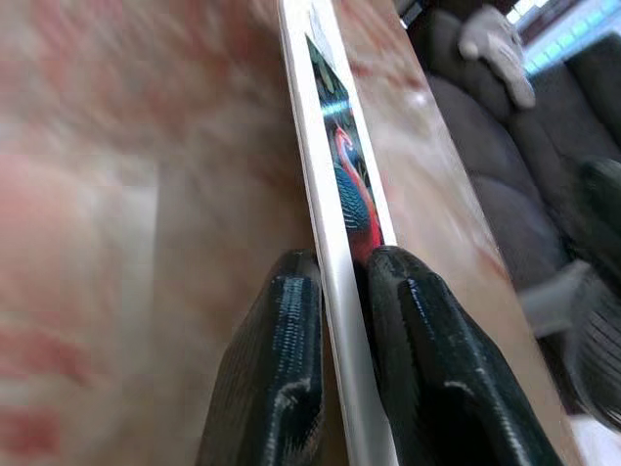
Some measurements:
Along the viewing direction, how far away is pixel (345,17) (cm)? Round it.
37
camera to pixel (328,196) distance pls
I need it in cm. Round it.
11
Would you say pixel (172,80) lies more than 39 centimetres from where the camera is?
No.
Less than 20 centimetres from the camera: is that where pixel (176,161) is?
Yes.
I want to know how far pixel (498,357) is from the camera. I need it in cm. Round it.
6
